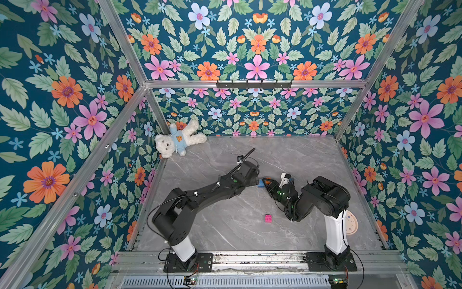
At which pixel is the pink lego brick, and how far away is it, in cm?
(268, 218), 85.8 cm
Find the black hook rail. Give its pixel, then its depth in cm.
(261, 85), 93.1 cm
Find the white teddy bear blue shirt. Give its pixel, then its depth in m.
(176, 141), 1.099 m
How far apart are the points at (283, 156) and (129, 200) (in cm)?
87.3
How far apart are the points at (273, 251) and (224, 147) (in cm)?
66.2
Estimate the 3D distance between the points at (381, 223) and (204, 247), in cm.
87.3
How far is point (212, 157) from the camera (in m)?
1.119
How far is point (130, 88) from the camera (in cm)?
86.6
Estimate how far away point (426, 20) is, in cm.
66.5
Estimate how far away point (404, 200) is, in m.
0.763
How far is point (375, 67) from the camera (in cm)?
87.4
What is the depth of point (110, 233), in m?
0.747
